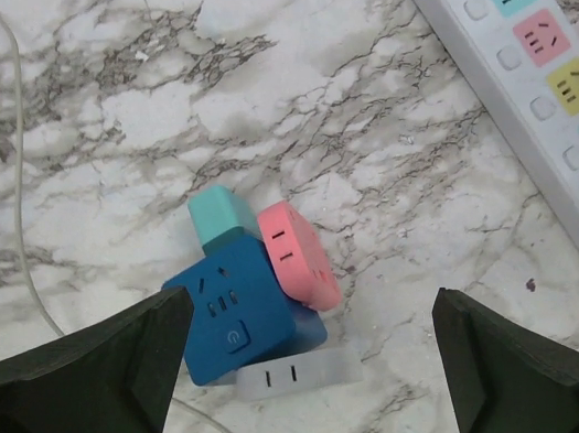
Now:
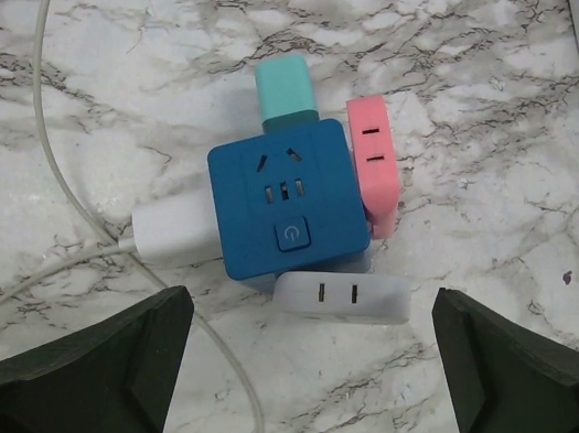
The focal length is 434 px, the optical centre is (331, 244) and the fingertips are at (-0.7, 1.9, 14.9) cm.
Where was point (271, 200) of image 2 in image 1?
[214, 314]
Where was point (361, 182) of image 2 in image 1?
[279, 279]
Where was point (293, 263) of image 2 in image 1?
[242, 360]
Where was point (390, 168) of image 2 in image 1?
[299, 260]
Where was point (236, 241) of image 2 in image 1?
[195, 355]
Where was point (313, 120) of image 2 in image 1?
[236, 236]
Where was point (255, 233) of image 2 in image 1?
[207, 344]
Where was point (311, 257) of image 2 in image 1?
[254, 351]
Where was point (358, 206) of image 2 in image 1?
[281, 299]
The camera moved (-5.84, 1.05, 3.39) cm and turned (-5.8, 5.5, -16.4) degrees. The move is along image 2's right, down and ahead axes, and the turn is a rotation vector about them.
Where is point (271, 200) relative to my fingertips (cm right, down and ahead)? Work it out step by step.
Same point in image 1: (214, 314)
Lens distortion: small
Corrected for the turn = (214, 314) rotated by (5.8, -5.5, 16.4) degrees = (160, 229)
Disparity in x = 160 − 271 = -111 px
Pixels from centre = 160 − 331 = -171 px
Depth = (focal length × move right − pixels from centre × move ahead) ÷ disparity = (434 × (-5.84) − (-171) × 3.39) ÷ (-111) = (-2534.56 − (-579.69)) ÷ (-111) = -1954.87 ÷ (-111) = 17.6 cm
Right of the camera = (x − centre x) × depth ÷ focal length = (271 − 331) × 17.6 ÷ 434 = -2.4 cm
Down from the camera = (y − centre y) × depth ÷ focal length = (200 − 244) × 17.6 ÷ 434 = -1.8 cm
From the fingertips = (right, down, depth) − fingertips = (-2.4, -1.8, 17.6) − (-0.7, 1.9, 14.9) = (-1.7, -3.7, 2.7) cm
Would the fingertips close on that exact spot? no
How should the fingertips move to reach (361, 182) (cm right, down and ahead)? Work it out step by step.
Same point in image 1: (279, 279)
Lens distortion: small
Corrected for the turn = (279, 279) rotated by (5.8, -5.5, 16.4) degrees = (235, 213)
Disparity in x = 235 − 361 = -126 px
Pixels from centre = 235 − 331 = -96 px
Depth = (focal length × move right − pixels from centre × move ahead) ÷ disparity = (434 × (-5.84) − (-96) × 3.39) ÷ (-126) = (-2534.56 − (-325.44)) ÷ (-126) = -2209.12 ÷ (-126) = 17.5 cm
Right of the camera = (x − centre x) × depth ÷ focal length = (361 − 331) × 17.5 ÷ 434 = 1.2 cm
Down from the camera = (y − centre y) × depth ÷ focal length = (182 − 244) × 17.5 ÷ 434 = -2.5 cm
From the fingertips = (right, down, depth) − fingertips = (1.2, -2.5, 17.5) − (-0.7, 1.9, 14.9) = (1.9, -4.4, 2.6) cm
Would the fingertips close on that exact spot? no
